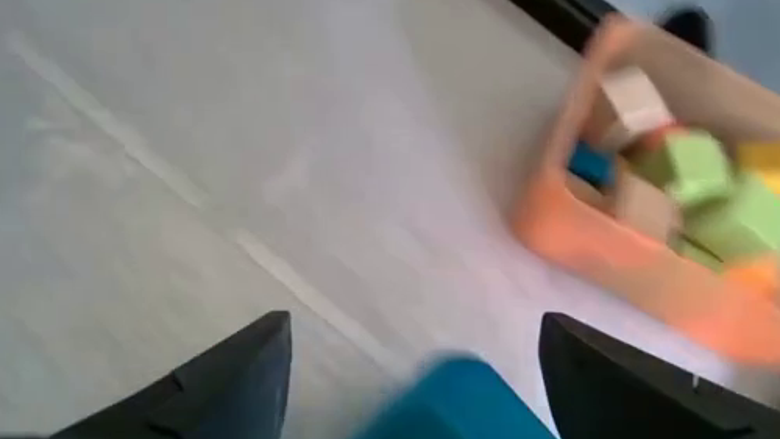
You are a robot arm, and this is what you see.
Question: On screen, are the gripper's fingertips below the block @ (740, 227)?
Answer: yes

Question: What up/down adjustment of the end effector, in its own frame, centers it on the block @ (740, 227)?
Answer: down: 2.4 centimetres

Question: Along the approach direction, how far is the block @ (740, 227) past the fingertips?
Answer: 14.6 centimetres

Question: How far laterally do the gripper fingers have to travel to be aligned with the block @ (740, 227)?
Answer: right: 17.5 centimetres

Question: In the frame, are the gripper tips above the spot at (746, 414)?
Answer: yes

